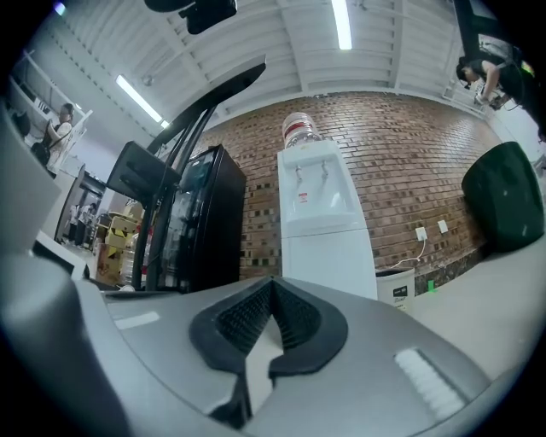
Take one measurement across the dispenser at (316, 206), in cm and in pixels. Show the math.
Physical size ≈ 29.1 cm
Opposite edges: (280, 208), (360, 205)
Size in the image = √((360 − 280)² + (208 − 205)²) = 80 px
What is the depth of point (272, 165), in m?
1.094
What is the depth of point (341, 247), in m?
0.372
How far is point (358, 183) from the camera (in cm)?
81.8
